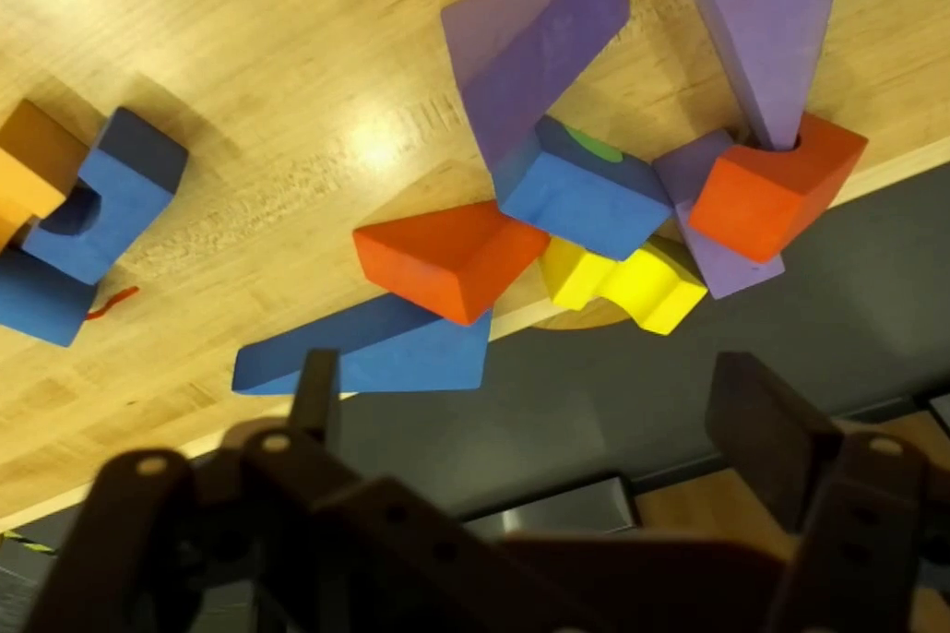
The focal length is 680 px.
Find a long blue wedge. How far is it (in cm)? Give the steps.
Location: (403, 347)
Endpoints: (360, 304), (363, 393)
Apparent size = √((363 - 360)² + (393 - 304)²) = 89 px
True size ≈ 5.3 cm
Depth = focal length × true size / apparent size = 680 × 5.3 / 89 = 40.5 cm
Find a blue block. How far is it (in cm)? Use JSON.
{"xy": [586, 196], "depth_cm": 31.0}
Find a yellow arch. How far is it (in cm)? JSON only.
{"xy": [624, 283], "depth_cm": 37.0}
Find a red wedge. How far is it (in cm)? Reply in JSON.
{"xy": [439, 254], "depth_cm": 33.6}
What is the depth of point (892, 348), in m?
1.966
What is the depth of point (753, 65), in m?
0.270
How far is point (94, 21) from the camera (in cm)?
28.3
